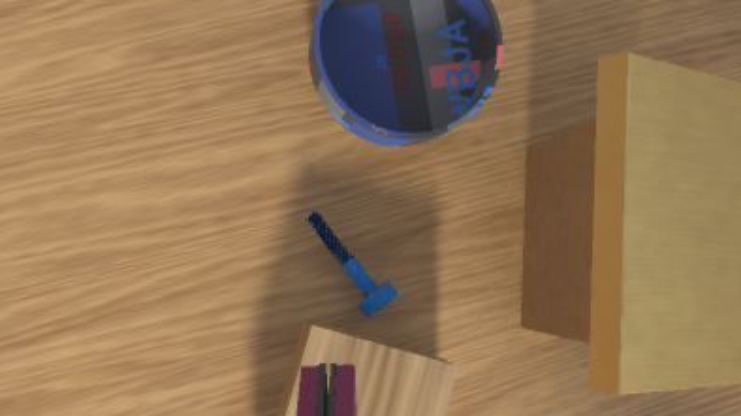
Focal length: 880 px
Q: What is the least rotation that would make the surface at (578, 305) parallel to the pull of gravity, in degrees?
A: 0
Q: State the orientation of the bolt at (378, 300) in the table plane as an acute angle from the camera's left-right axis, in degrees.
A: 51
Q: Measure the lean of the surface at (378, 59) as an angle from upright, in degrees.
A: 90
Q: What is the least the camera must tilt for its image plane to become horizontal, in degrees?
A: 9
